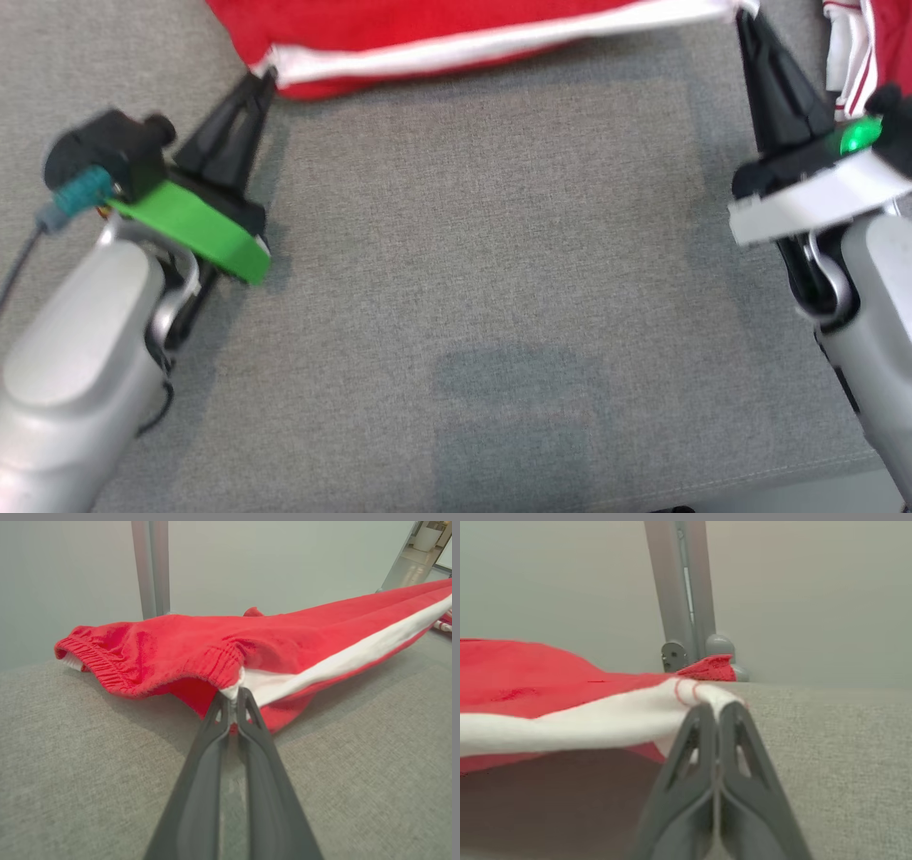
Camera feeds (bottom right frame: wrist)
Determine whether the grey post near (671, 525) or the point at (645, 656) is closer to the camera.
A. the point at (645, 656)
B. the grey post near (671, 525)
B
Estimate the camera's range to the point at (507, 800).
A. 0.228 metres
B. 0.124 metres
A
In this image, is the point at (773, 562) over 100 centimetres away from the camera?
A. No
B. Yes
A
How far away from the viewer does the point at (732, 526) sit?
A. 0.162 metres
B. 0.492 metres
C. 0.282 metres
B
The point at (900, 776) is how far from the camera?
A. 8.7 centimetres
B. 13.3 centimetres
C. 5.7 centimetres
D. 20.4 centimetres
D
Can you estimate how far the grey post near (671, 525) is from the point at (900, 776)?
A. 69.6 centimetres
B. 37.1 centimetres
B
